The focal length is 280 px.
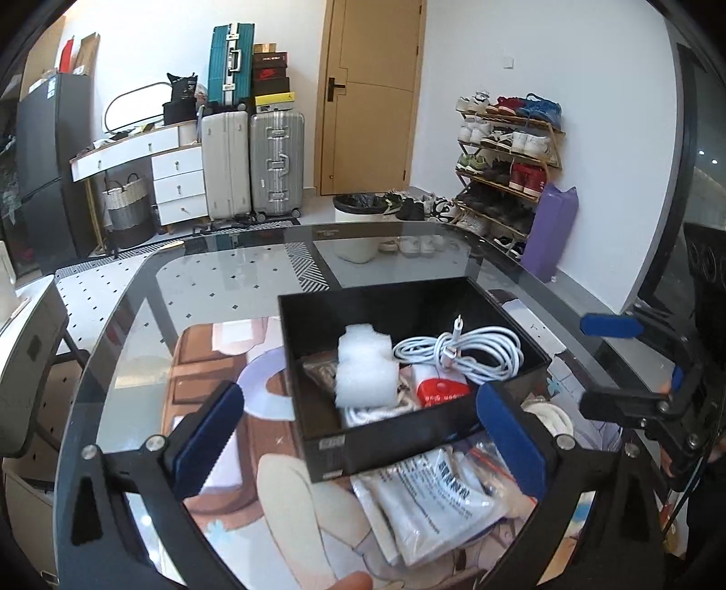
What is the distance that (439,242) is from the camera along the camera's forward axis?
0.542 m

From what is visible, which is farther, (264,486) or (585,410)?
(264,486)

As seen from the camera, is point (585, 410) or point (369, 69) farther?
point (369, 69)

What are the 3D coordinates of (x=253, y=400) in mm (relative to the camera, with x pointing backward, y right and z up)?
(-208, -89, -82)

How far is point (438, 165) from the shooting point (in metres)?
2.142

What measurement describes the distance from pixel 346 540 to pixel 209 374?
0.593 feet

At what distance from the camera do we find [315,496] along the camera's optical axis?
15.0cm

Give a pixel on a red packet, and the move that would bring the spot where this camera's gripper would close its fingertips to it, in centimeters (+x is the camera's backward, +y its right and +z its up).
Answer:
[438,391], offset (-7.1, 6.0, -3.5)

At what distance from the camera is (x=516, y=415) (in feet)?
0.258

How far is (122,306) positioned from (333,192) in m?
2.281

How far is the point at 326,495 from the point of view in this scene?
0.152 metres

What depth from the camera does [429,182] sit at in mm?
2312

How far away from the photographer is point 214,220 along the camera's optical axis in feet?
5.280

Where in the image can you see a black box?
[381, 447]

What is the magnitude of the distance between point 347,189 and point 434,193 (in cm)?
78.9

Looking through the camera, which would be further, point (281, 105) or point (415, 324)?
point (281, 105)

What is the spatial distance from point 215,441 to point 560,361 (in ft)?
1.136

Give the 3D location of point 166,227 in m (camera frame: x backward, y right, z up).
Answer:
(-1.531, -1.347, 0.512)

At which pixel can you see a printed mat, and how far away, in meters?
(213,354), 0.242 meters

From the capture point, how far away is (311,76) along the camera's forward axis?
5.349ft

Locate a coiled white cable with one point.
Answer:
(472, 354)
